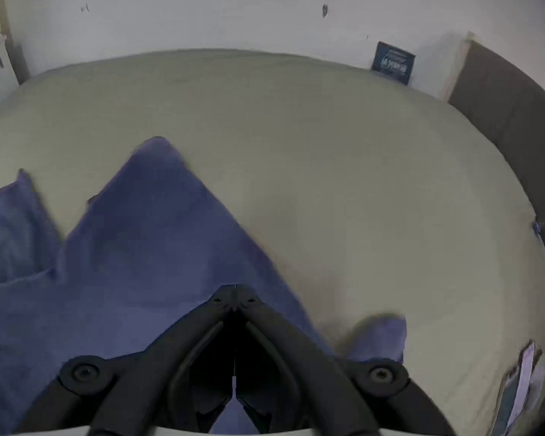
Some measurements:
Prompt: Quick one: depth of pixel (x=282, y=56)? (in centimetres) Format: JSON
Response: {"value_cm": 57}

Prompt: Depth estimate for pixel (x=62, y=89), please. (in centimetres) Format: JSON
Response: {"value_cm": 35}

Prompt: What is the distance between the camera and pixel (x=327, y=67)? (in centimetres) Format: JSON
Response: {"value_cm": 55}

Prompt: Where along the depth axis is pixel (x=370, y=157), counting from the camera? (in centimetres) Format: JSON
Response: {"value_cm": 29}

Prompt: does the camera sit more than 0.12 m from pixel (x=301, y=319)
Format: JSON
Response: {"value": true}

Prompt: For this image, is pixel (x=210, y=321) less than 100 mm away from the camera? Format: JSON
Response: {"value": true}

